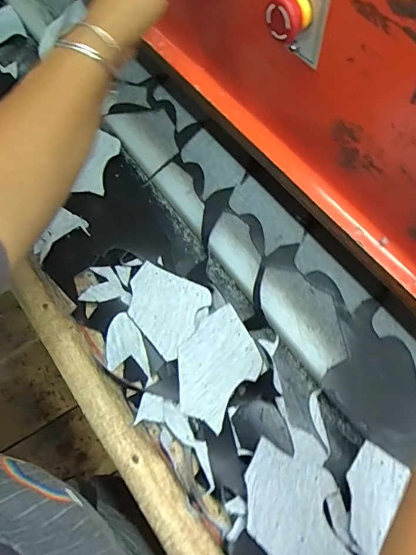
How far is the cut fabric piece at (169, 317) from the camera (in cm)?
52.9
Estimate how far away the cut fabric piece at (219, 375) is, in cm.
49.1
